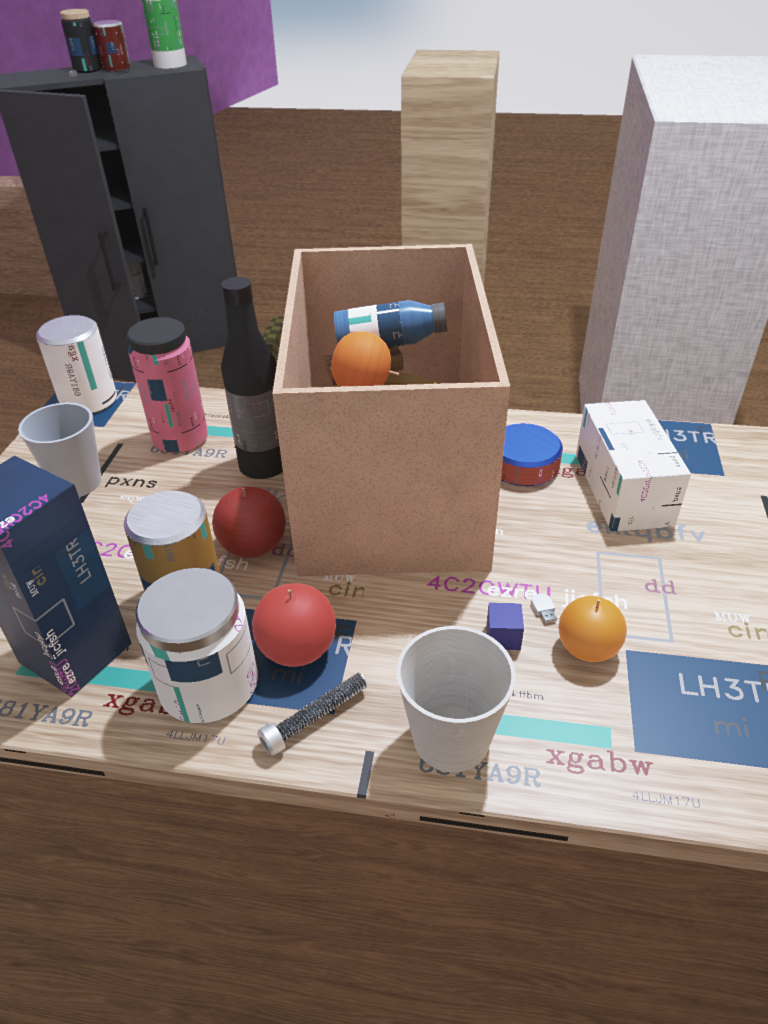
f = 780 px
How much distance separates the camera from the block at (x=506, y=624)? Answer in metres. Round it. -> 0.71 metres.
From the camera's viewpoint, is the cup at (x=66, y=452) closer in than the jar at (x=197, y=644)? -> Nope.
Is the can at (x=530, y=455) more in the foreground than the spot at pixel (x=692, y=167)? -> Yep.
